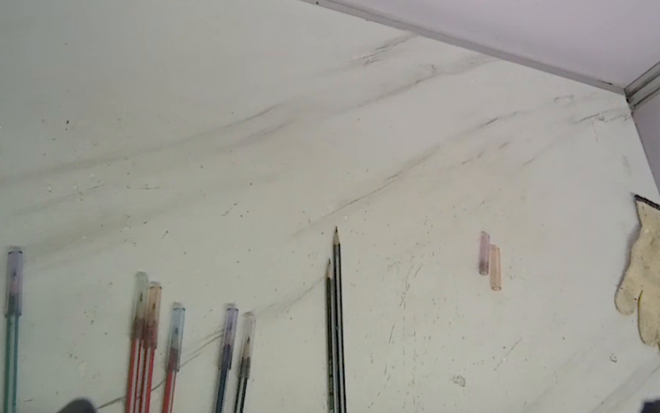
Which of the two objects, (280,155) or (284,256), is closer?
(284,256)

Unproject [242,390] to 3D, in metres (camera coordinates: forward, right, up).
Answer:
(0.471, -0.068, -0.137)

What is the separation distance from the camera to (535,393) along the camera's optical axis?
0.582m

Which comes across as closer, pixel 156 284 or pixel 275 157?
pixel 156 284

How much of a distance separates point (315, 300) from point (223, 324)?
0.290ft

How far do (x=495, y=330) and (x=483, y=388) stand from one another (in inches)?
2.41

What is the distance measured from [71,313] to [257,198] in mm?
180

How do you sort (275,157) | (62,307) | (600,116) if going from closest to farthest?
(62,307) < (275,157) < (600,116)

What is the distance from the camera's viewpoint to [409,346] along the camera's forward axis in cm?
54.7

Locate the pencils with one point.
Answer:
(143, 401)

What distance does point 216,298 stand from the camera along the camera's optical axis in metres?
0.498

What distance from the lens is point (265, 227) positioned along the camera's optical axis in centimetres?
53.8

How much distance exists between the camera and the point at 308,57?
2.099ft

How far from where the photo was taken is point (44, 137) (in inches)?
19.45

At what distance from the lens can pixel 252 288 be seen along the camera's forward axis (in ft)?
1.681

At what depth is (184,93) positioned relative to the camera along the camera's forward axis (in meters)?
0.561

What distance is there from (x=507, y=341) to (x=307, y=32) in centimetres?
41.2

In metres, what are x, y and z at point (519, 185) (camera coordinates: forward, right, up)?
(0.691, 0.253, 0.028)
